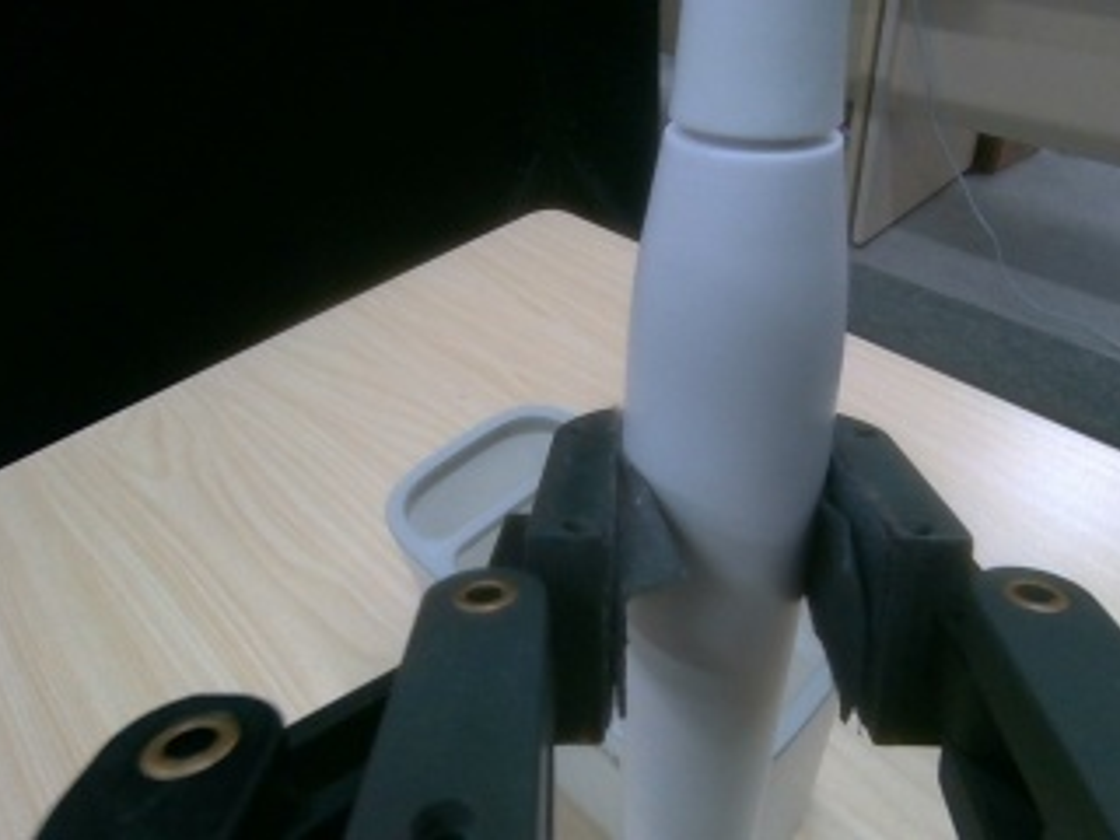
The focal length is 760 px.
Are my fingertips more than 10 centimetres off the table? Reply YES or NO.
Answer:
YES.
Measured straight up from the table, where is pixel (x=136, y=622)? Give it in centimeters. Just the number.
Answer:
0.0
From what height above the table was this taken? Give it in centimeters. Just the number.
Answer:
29.9
